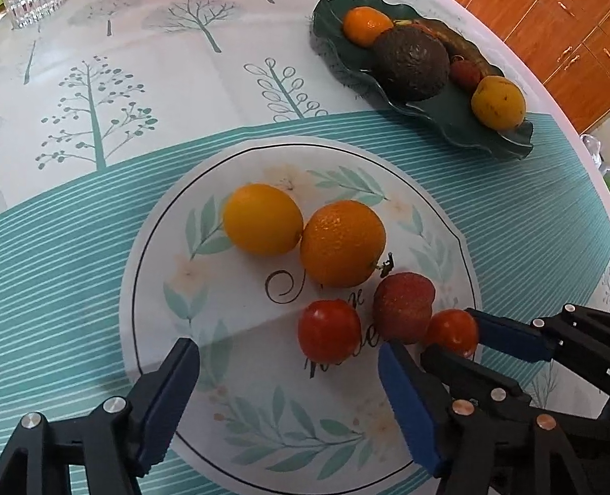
Query: The lemon at column 262, row 219: less than 60 millimeters from camera?
Result: nope
Query: Along the viewing direction, how far away is the spot at column 128, row 198 (millimetres)? Just the number.
Result: 144
Query: How much distance separates the camera from the spot at column 405, row 137 (millimetres)? Just the number.
Result: 212
Query: How far does the camera sit from the spot at column 123, row 99 (millimetres)? Just the number.
Result: 166
Query: What depth does the camera see the spot at column 478, row 40 at (millimetres)? Just the number.
Result: 379
